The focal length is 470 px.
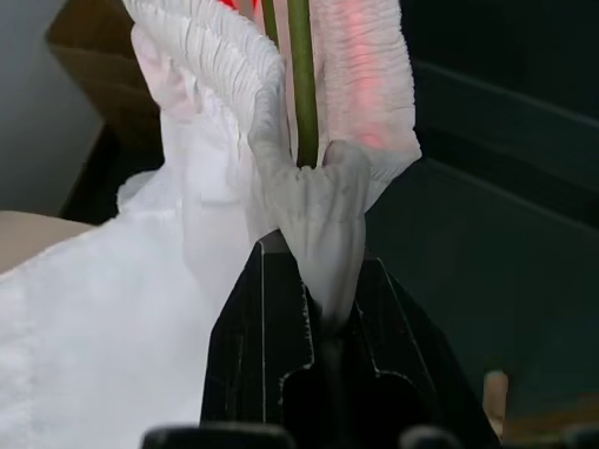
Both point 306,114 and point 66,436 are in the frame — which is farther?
point 66,436

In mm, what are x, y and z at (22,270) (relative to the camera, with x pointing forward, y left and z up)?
(329, 204, -34)

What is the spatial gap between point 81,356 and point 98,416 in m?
0.041

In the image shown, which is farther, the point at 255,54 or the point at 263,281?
the point at 255,54

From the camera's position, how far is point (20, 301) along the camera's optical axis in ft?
1.039

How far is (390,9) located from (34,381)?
30.3 cm

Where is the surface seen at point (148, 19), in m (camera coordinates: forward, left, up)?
(0.129, 0.043, 0.059)

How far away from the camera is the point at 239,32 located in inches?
4.39

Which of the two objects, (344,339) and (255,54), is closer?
(344,339)

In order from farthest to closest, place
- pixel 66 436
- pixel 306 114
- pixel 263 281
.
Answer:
pixel 66 436 > pixel 306 114 > pixel 263 281

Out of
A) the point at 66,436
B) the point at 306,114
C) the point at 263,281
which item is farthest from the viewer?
the point at 66,436

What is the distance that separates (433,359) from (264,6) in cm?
10.4

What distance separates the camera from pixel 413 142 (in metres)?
0.107

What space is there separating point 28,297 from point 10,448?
98mm

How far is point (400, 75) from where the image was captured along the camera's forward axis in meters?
0.108

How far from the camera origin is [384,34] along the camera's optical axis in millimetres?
109

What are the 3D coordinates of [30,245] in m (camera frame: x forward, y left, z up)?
(0.341, 0.206, -0.016)

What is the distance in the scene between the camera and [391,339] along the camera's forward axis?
0.065 meters

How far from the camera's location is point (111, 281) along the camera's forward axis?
316 millimetres

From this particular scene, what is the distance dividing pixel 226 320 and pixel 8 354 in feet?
1.003

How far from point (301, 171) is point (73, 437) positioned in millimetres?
276

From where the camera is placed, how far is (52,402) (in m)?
0.281

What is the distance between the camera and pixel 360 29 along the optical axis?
108 millimetres
